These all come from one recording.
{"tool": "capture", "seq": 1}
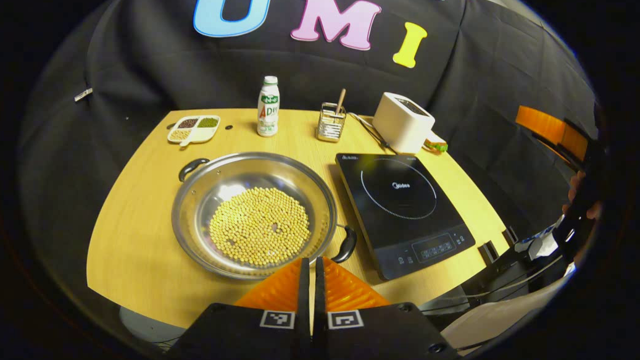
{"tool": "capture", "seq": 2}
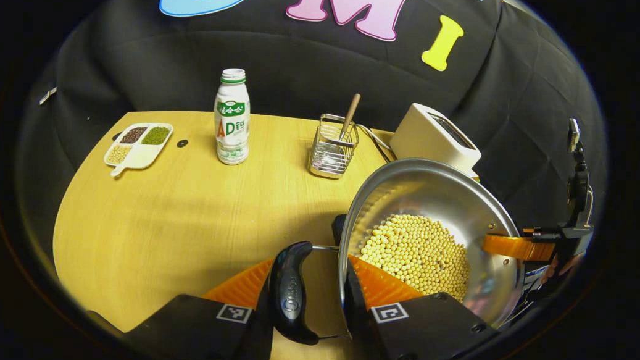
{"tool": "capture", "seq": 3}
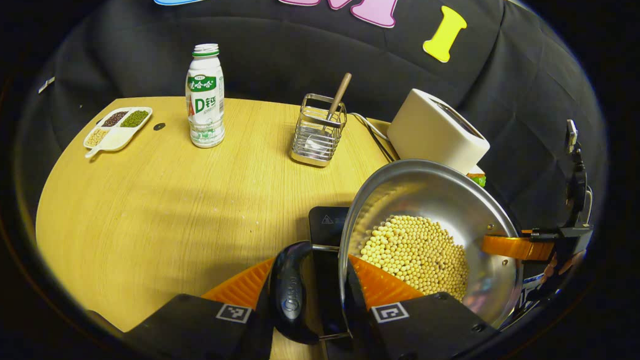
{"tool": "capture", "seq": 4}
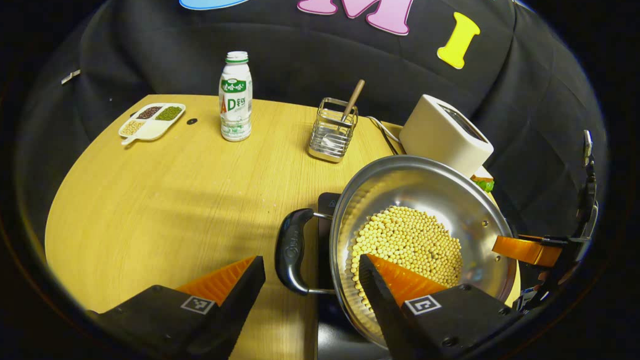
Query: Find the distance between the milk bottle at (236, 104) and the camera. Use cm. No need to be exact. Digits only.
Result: 31
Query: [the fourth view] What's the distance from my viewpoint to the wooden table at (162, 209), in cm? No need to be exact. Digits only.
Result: 24
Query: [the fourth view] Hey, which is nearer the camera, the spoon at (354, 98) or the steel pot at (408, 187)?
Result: steel pot
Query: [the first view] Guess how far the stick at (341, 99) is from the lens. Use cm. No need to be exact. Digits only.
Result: 61
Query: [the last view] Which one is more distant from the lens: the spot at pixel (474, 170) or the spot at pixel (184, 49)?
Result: spot at pixel (184, 49)
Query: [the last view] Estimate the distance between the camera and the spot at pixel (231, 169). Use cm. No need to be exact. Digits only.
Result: 33
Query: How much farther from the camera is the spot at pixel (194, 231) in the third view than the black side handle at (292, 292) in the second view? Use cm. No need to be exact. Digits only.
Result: 12
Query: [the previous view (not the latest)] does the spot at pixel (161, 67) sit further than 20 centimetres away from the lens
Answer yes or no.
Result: yes
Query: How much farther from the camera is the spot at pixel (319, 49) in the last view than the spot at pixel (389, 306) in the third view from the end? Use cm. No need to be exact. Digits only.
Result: 40
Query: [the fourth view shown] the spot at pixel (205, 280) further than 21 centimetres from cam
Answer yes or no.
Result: no
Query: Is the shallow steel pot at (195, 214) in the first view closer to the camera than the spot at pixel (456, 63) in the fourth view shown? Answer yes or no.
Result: yes
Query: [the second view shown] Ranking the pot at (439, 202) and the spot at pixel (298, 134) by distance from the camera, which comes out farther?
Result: spot at pixel (298, 134)
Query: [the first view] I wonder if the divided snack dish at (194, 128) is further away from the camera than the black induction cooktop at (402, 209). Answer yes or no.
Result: yes
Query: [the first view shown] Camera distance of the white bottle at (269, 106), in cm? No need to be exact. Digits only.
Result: 51
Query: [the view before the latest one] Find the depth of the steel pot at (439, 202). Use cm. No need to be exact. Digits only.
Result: 25
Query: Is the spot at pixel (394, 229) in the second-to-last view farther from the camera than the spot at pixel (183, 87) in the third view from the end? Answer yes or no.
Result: no
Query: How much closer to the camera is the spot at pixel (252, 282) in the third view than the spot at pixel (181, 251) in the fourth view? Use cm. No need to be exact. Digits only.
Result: 11
